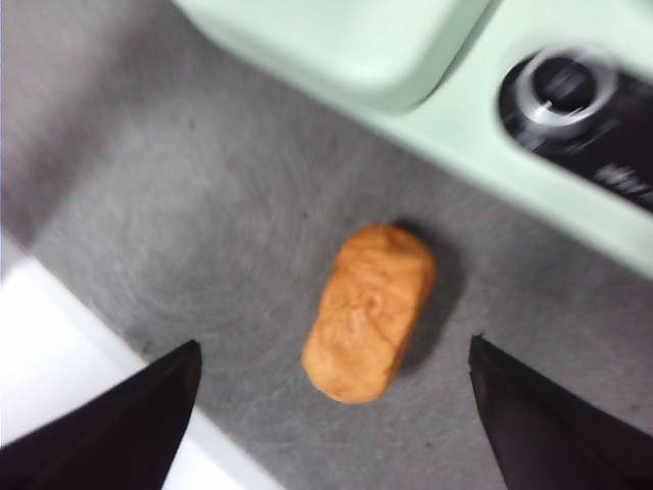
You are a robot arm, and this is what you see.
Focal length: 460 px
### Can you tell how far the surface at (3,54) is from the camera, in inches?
about 15.6 in

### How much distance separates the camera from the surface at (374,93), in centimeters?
about 20.0 cm

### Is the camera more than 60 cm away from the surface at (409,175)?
no

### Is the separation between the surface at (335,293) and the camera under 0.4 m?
yes

